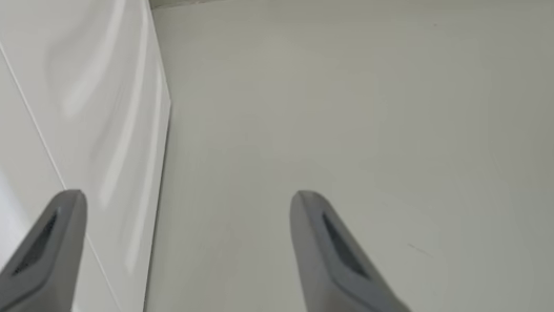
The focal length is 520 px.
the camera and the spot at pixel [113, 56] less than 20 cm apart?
No
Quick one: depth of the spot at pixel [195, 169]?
65.0 cm
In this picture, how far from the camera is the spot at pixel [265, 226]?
58.3 cm
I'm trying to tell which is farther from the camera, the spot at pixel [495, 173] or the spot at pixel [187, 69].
The spot at pixel [187, 69]
